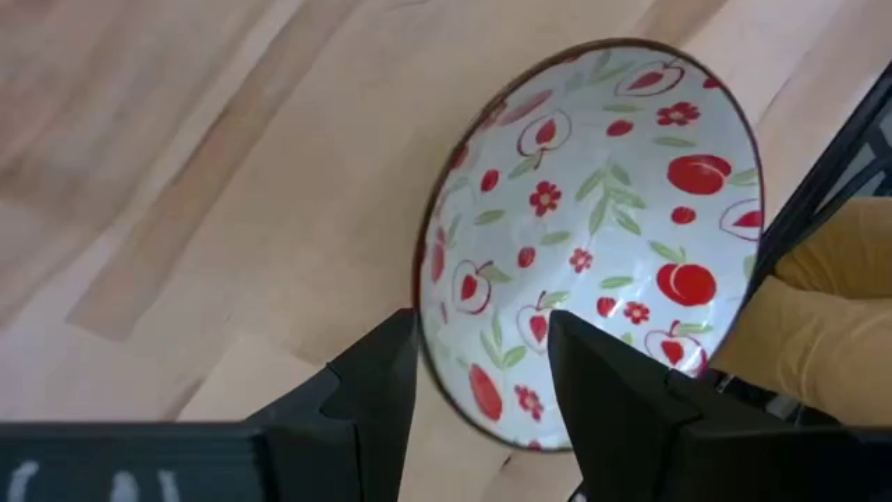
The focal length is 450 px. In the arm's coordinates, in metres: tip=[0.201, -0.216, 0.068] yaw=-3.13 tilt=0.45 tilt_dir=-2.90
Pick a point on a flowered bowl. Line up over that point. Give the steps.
Flowered bowl: pixel (636, 250)
Spot straight below the gripper: (398, 263)
Gap right in the image ≈ 0.072 m
Gap up in the image ≈ 0.007 m
Image right, in the arm's axes = (cos(yaw), sin(yaw)) = (cos(-3.13), sin(-3.13)) = (-1.000, -0.012)
Image up, in the arm's axes = (-sin(yaw), cos(yaw)) = (0.012, -1.000)
Move = gap right * image right + gap up * image up = 0.072 * (-1.000, -0.012) + 0.007 * (0.012, -1.000) = (-0.072, -0.008) m
New position = tip + move = (0.201, -0.216) + (-0.072, -0.008) = (0.129, -0.224) m
Length of the move = sqrt((-0.072)^2 + (-0.008)^2) = 0.072 m
Already lined up (within 0.02 m)? 0.072 >= 0.02, so no
